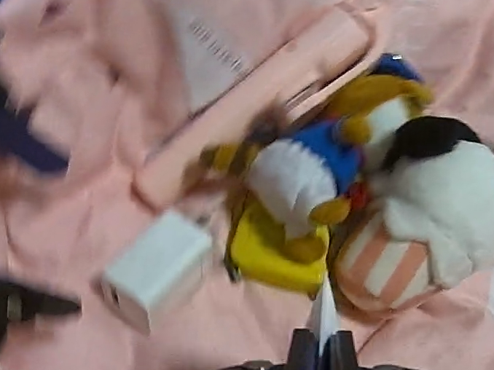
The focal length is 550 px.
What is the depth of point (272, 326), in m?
0.288
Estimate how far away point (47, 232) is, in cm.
26.1
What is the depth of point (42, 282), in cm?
25.2
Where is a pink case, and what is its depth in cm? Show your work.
Pixel: (339, 47)
Endpoints: (144, 199), (378, 16)
Size in the image = sqrt((378 - 144)^2 + (199 - 16)^2) = 297 px
Physical size: about 17.4 cm
Distance from the camera = focal length * physical size / size in the image = 550 * 17.4 / 297 = 32.2 cm
